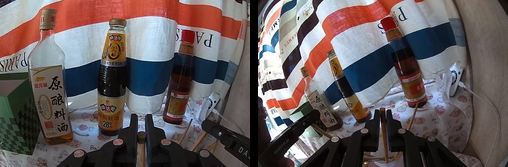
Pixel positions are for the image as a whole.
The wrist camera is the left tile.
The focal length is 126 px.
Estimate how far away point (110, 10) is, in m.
0.215
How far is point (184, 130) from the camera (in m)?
0.314
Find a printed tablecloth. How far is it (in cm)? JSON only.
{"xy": [62, 155], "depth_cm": 19.7}
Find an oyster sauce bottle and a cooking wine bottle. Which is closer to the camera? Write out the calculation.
Oyster sauce bottle: at (112, 79), depth: about 23.2 cm
Cooking wine bottle: at (50, 79), depth: about 16.8 cm
Depths: 16.8 < 23.2
Answer: cooking wine bottle
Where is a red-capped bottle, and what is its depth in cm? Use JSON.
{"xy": [182, 83], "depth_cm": 31.4}
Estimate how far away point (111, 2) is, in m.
0.208
